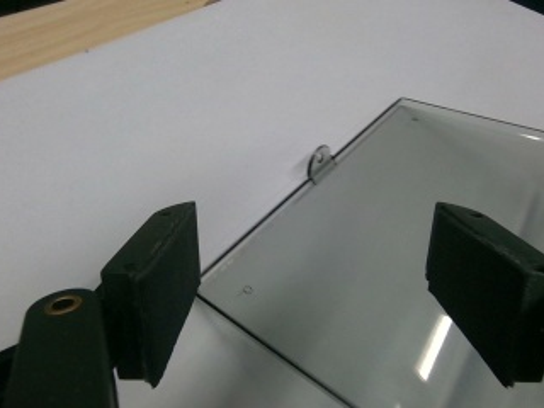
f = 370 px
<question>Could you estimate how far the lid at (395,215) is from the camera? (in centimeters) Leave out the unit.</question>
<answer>18.5</answer>
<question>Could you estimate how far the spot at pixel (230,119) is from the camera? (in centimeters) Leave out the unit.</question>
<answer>20.9</answer>
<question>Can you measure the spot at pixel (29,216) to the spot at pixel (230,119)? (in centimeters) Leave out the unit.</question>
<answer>10.8</answer>
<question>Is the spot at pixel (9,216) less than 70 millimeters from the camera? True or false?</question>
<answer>False.</answer>
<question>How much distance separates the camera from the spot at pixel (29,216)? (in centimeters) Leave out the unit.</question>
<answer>15.3</answer>
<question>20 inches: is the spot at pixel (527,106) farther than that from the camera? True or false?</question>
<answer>False.</answer>
